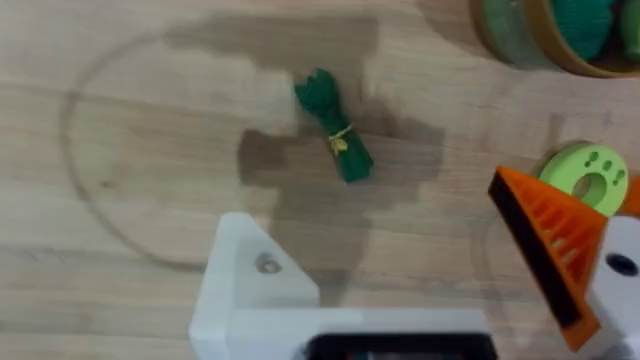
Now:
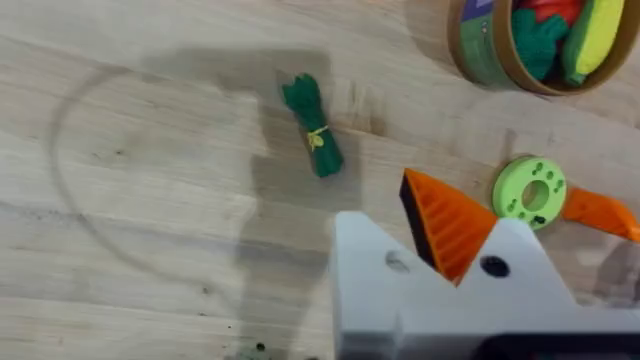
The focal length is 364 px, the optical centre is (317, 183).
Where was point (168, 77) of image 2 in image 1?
[150, 96]
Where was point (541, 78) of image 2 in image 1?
[590, 57]
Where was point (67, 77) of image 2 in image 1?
[44, 108]
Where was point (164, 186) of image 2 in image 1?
[159, 214]
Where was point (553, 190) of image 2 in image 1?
[612, 183]
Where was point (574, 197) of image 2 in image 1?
[636, 188]
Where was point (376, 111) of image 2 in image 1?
[388, 111]
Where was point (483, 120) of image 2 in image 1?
[520, 107]
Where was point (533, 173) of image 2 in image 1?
[586, 165]
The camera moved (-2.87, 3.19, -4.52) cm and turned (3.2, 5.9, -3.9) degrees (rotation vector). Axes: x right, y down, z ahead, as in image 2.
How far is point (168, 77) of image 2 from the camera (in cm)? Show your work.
In image 1: (150, 96)
Lens distortion: small
With the camera's turn undone = (150, 96) rotated by (-3.2, -5.9, 3.9) degrees = (111, 100)
Disparity in x = 111 - 168 = -57 px
Pixels from centre = 111 - 317 = -206 px
Depth = (focal length * move right - pixels from centre * move ahead) / disparity = (364 * (-2.87) - (-206) * (-4.52)) / (-57) = (-1044.68 - 931.12) / (-57) = -1975.8 / (-57) = 34.7 cm
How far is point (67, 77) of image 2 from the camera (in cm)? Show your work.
In image 1: (44, 108)
Lens distortion: small
With the camera's turn undone = (44, 108) rotated by (-3.2, -5.9, 3.9) degrees = (-10, 102)
Disparity in x = -10 - 67 = -77 px
Pixels from centre = -10 - 317 = -327 px
Depth = (focal length * move right - pixels from centre * move ahead) / disparity = (364 * (-2.87) - (-327) * (-4.52)) / (-77) = (-1044.68 - 1478.04) / (-77) = -2522.72 / (-77) = 32.8 cm
